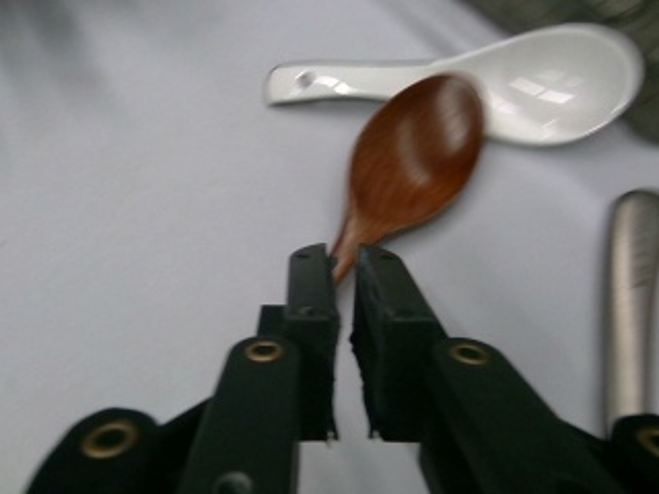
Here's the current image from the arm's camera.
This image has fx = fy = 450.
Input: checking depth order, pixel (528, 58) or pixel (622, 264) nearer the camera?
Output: pixel (622, 264)
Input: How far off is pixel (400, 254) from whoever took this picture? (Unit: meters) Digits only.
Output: 0.156
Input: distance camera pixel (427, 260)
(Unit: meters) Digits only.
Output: 0.155
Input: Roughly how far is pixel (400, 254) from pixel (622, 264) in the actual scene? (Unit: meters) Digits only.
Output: 0.069
